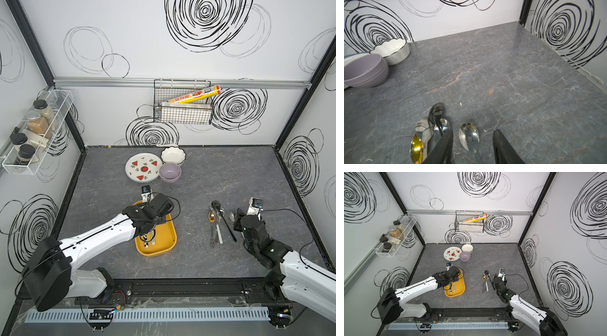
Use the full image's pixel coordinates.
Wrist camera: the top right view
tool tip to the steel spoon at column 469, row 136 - 10 cm.
